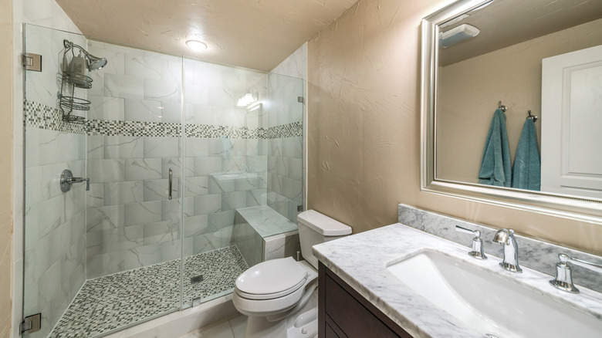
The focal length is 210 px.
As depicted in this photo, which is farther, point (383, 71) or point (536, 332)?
point (383, 71)

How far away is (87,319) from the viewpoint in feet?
4.95

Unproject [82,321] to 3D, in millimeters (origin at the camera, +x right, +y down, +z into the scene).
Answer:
(-1530, 1066, 1494)

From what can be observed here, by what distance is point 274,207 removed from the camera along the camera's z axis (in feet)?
7.46

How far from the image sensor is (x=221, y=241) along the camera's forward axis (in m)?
2.12

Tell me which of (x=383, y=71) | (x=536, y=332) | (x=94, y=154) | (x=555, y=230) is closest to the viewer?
(x=536, y=332)

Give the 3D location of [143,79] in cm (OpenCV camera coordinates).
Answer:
(-144, -82, 196)

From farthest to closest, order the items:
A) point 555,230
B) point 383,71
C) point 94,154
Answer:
point 94,154 → point 383,71 → point 555,230

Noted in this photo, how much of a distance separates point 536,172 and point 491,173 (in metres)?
0.12

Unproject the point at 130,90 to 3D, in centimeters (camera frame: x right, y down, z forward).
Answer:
(-154, -71, 193)

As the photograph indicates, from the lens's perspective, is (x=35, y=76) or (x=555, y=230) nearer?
(x=555, y=230)

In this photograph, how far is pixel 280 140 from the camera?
222 cm

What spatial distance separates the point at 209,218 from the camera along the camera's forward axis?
2143mm

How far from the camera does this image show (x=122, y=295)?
1.77 metres

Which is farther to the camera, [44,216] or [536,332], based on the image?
[44,216]

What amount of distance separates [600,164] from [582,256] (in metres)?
0.26

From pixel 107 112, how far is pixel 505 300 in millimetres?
2778

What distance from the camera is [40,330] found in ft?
4.13

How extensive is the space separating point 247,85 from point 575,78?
214 cm

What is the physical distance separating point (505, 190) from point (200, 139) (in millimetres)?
2243

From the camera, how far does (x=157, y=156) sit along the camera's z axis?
2096 millimetres

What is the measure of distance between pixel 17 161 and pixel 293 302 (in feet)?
5.51

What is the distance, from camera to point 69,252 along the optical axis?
5.38 feet
